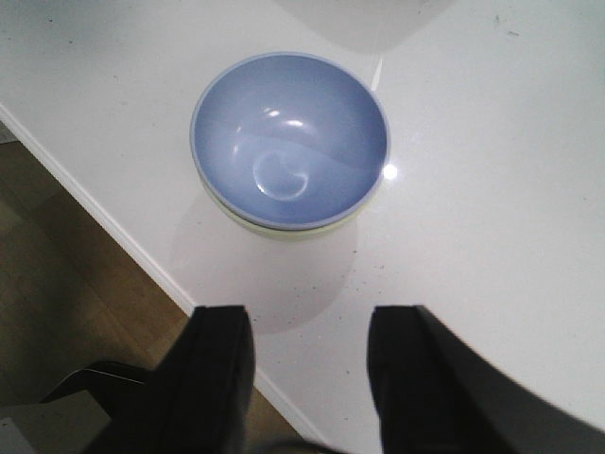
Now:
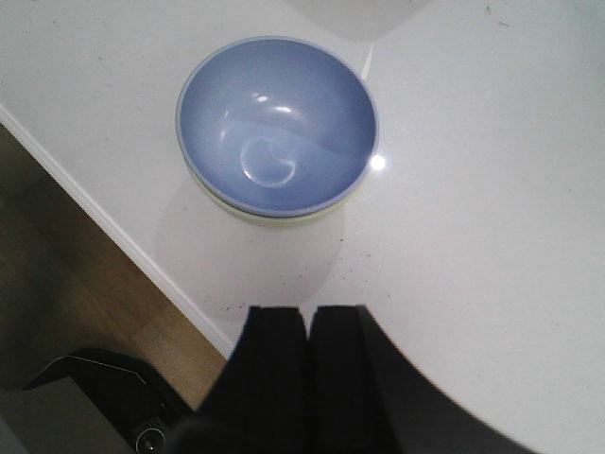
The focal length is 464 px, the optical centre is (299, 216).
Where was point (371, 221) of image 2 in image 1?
[384, 233]
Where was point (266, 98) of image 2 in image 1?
[277, 113]
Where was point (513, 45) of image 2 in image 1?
[524, 55]
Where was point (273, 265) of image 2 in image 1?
[287, 277]
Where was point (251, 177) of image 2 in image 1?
[264, 190]
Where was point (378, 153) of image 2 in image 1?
[390, 164]
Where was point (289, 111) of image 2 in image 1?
[301, 124]
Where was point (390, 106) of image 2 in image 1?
[401, 117]
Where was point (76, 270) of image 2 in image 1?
[91, 284]
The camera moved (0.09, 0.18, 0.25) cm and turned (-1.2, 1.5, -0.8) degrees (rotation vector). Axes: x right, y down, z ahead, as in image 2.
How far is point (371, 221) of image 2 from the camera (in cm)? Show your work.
Same point in image 1: (384, 233)
Lens distortion: small
Without the rotation = (384, 233) rotated by (1.2, -1.5, 0.8) degrees = (371, 224)
Parallax in y = 224 − 221 = 3 px, too small to triangulate
Estimated depth ≈ 36.4 cm
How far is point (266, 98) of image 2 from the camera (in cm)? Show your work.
Same point in image 1: (277, 113)
Lens distortion: small
Without the rotation = (277, 113) rotated by (1.2, -1.5, 0.8) degrees = (266, 102)
Parallax in y = 102 − 98 = 4 px, too small to triangulate
Estimated depth ≈ 36.3 cm
